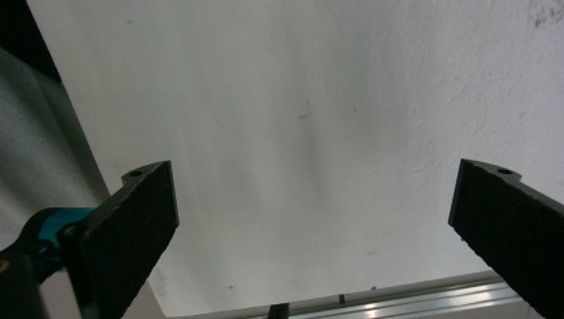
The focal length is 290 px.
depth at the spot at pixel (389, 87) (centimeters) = 16.2
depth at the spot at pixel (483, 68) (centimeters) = 15.9
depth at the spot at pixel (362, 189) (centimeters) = 18.4
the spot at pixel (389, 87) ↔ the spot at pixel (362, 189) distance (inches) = 2.5
